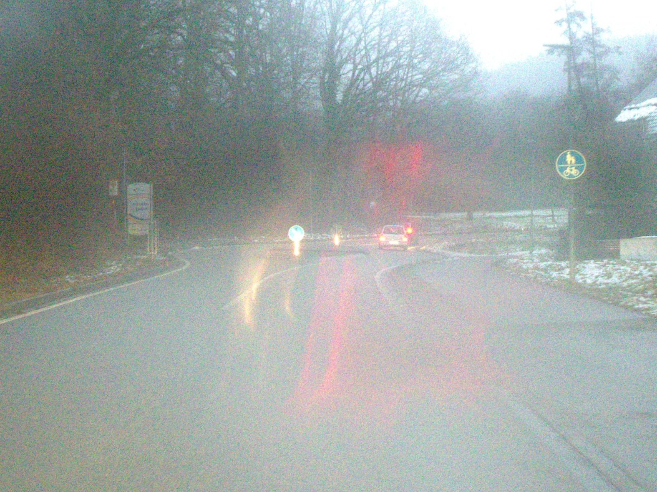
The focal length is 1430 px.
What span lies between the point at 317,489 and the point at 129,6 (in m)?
46.0

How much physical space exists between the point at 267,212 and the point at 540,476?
46.2 m

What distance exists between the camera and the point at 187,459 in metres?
9.10

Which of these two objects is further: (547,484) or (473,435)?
(473,435)

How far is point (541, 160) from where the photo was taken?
2930 cm

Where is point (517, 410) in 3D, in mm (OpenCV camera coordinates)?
(1544, 1340, 11698)

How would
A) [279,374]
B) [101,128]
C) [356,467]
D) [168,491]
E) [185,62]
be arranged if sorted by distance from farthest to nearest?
[185,62], [101,128], [279,374], [356,467], [168,491]

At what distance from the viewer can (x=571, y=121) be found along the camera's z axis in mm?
29249

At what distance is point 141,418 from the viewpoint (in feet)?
35.5

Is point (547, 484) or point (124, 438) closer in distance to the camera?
point (547, 484)

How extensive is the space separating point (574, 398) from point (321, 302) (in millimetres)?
42314

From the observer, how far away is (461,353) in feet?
57.5

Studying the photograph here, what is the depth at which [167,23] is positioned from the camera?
53.3 meters

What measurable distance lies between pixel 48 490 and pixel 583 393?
20.6 feet

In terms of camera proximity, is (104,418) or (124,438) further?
(104,418)

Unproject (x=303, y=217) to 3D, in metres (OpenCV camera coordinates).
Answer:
(-0.94, -1.10, 54.74)

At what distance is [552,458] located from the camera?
9.29m

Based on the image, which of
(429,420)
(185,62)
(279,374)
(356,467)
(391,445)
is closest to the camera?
(356,467)

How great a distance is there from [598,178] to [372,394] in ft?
58.0

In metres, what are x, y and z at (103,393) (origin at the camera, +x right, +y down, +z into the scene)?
(-1.99, 1.30, 12.64)

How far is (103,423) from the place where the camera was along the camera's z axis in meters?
10.7

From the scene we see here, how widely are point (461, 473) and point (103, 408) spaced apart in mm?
3693

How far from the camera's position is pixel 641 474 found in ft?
28.5
